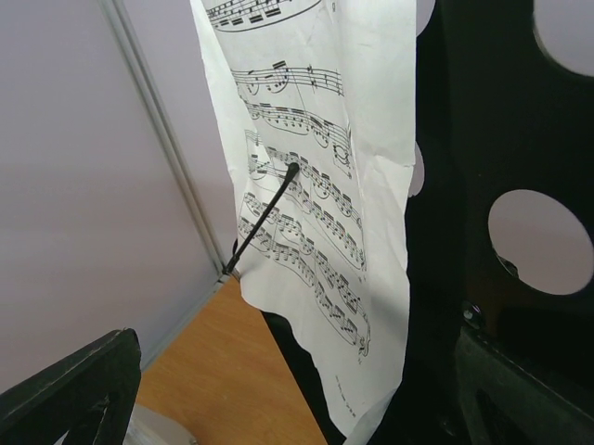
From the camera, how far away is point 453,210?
94mm

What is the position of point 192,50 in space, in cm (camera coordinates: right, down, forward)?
(-17.9, -29.8, 63.6)

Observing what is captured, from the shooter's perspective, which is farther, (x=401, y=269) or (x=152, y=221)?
(x=152, y=221)

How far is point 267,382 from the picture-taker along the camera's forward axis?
0.691m

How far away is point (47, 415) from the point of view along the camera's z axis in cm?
6.1

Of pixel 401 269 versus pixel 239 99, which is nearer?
pixel 401 269

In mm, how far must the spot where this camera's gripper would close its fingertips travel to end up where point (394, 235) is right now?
42

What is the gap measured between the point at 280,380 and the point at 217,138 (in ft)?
1.602

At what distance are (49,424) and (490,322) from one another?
10.1 cm

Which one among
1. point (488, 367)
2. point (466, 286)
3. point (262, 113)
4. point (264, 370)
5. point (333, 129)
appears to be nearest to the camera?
point (488, 367)

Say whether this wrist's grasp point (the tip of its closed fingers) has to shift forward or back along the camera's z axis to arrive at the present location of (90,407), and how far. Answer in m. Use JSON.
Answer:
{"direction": "back", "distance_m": 0.020}

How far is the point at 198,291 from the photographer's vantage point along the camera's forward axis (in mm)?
967

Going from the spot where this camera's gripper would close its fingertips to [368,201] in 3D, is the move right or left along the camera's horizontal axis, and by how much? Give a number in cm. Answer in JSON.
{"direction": "right", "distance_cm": 2.2}

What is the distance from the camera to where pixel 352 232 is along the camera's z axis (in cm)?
14.6

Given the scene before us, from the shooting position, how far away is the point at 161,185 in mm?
819

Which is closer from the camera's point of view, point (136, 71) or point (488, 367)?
point (488, 367)

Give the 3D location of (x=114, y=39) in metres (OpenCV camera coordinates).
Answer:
(-0.337, -0.339, 0.677)

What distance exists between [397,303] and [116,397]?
8.2cm

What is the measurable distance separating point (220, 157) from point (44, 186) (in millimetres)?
318

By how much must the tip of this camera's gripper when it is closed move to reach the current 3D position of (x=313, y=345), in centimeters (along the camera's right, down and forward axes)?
(1.1, 4.1, 12.2)

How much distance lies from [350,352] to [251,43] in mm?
147

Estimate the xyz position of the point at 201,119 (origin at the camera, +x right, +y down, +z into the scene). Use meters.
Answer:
(-0.184, -0.201, 0.724)

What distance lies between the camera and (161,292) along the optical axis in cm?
86.7

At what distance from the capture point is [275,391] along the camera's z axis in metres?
0.674

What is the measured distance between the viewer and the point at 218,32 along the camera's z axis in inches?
6.74

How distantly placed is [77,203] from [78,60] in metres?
0.252

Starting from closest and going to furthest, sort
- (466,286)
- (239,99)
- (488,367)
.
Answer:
(488,367) → (466,286) → (239,99)
